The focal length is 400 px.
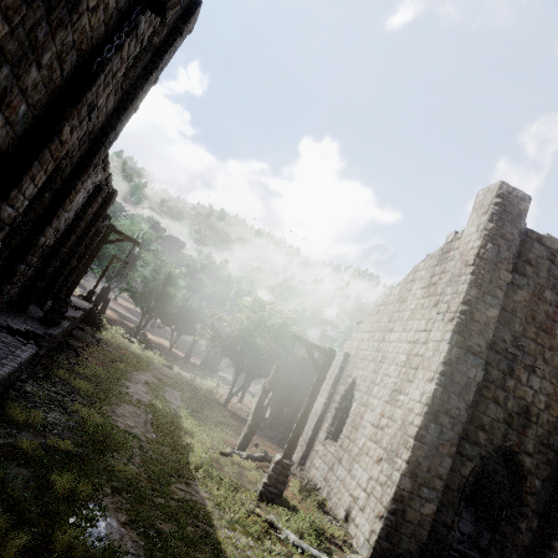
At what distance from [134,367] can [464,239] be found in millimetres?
20191

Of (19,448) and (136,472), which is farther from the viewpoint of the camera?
(136,472)

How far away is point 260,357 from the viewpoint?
2655 centimetres

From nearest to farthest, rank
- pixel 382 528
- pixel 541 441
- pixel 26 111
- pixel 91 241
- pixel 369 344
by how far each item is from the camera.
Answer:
pixel 26 111
pixel 382 528
pixel 541 441
pixel 369 344
pixel 91 241

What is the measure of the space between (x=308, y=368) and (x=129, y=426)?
49.9ft

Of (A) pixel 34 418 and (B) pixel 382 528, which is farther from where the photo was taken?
(B) pixel 382 528

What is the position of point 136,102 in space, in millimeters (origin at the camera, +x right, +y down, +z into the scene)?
(-4850, -6063, 13435)

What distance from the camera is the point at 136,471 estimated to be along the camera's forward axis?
9857 millimetres

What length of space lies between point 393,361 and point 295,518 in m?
7.12

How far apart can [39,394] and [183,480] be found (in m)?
4.85

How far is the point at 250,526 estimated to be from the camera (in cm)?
958

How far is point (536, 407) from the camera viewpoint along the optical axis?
12554 mm

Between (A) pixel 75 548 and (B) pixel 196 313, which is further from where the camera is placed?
(B) pixel 196 313

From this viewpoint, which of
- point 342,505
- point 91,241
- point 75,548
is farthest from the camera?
point 91,241

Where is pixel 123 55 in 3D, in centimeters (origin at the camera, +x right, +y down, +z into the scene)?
(-349, -507, 881)

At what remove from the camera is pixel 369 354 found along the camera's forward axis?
18721 millimetres

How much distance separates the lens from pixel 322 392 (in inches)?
852

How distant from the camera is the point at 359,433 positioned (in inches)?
628

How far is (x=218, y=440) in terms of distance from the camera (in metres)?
17.1

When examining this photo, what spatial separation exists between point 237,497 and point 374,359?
29.2 feet

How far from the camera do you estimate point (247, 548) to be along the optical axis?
836 cm

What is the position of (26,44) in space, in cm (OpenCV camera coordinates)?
(-375, -352, 588)

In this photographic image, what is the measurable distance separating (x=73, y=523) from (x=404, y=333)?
12.6 meters
